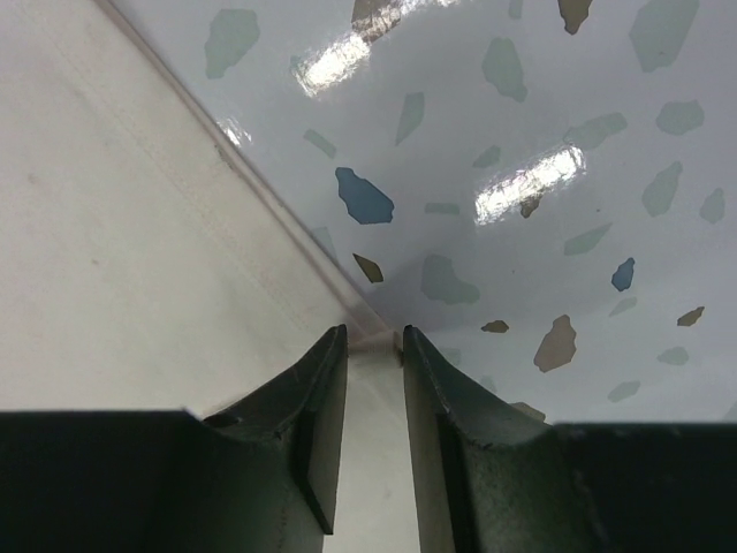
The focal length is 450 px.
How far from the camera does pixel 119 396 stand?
179 millimetres

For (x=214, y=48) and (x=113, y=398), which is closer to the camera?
(x=214, y=48)

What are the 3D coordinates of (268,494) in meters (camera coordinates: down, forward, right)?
(0.026, 0.056, -0.014)

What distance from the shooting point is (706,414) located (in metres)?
0.16

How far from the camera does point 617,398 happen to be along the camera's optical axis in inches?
6.33

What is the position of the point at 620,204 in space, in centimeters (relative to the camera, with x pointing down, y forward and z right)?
(-2.3, 13.2, 7.1)

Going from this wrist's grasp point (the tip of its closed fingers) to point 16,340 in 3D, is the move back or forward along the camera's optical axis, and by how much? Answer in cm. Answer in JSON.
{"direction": "forward", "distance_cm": 2.2}

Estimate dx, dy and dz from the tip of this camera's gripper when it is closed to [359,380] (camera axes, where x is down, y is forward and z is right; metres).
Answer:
(0.018, 0.017, -0.005)

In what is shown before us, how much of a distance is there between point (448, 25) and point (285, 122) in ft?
0.17

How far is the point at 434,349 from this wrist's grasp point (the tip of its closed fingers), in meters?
0.03

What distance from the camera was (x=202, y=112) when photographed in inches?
5.11

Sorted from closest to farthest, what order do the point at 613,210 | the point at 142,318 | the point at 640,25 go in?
the point at 640,25 < the point at 613,210 < the point at 142,318

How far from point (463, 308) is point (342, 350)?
0.145 ft

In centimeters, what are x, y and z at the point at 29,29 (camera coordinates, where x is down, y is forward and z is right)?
(-7.0, 12.4, -9.6)

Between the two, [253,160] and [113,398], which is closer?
[253,160]

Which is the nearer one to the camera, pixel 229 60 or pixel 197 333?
pixel 229 60

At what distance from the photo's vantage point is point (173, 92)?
5.04 inches

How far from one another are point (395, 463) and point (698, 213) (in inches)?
5.41

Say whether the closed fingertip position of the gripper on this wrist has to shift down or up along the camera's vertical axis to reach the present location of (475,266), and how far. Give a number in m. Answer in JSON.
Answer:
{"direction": "up", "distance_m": 0.023}

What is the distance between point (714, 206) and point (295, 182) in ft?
0.40

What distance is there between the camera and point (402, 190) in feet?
0.44

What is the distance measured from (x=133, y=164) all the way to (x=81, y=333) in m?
0.07

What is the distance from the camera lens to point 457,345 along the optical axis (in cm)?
15.7

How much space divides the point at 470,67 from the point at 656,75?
48mm

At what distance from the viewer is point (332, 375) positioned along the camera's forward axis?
4.17 inches

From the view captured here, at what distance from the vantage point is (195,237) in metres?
0.15

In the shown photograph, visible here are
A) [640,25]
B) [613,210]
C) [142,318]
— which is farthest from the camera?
[142,318]
